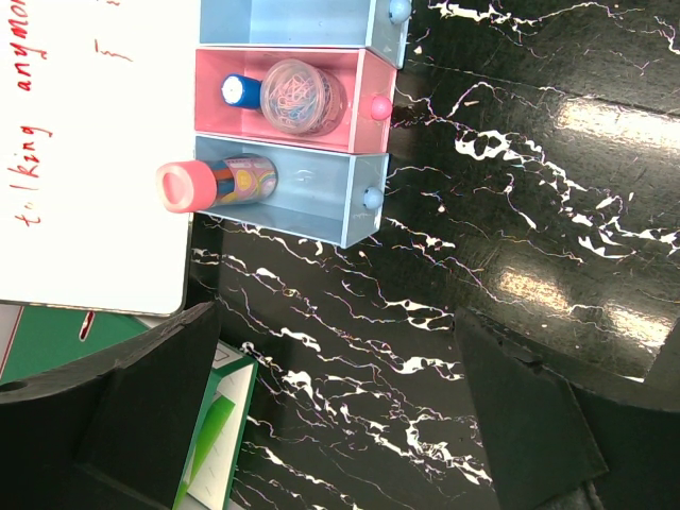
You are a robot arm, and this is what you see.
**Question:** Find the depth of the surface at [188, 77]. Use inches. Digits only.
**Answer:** 16.4

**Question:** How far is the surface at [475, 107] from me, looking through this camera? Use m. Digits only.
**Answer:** 0.340

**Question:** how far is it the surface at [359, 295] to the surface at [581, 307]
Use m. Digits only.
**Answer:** 0.198

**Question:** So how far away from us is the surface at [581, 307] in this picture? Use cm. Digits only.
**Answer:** 33.6

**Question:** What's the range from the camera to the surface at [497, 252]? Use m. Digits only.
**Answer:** 0.356

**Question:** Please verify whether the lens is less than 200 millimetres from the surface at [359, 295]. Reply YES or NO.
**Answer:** NO

